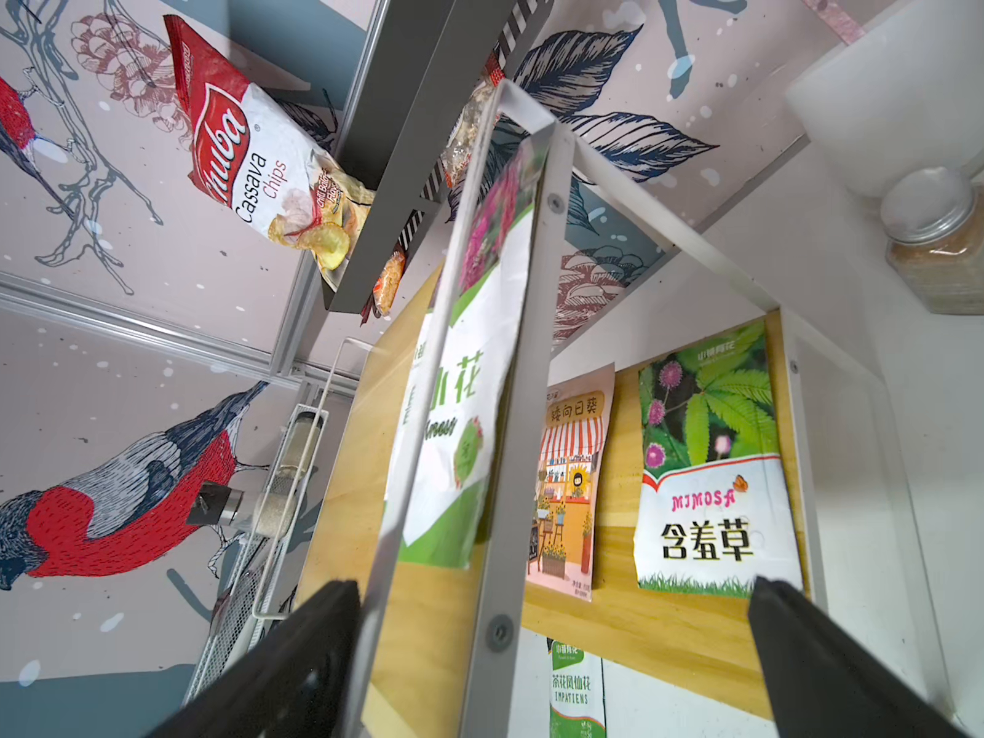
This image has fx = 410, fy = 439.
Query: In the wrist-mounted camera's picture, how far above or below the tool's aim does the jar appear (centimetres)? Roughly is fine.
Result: 4 centimeters up.
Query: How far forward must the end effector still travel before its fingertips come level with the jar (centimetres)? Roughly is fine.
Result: 19 centimeters.
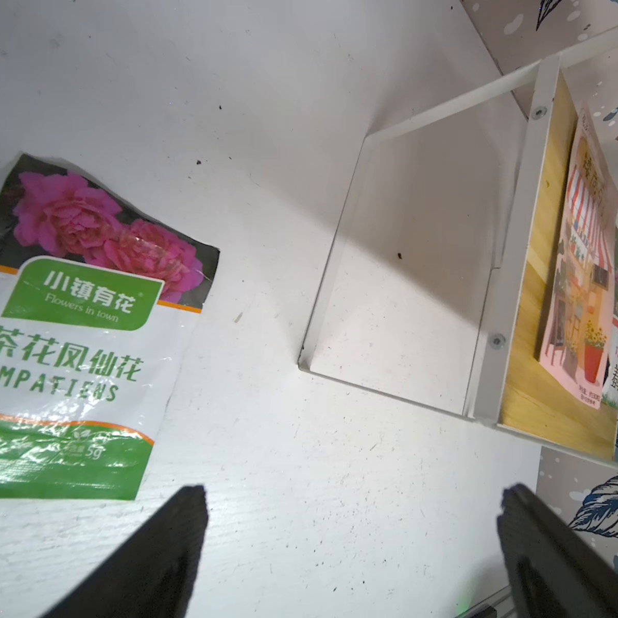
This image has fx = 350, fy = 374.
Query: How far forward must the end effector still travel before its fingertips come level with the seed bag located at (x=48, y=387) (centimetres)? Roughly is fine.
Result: 7 centimeters.
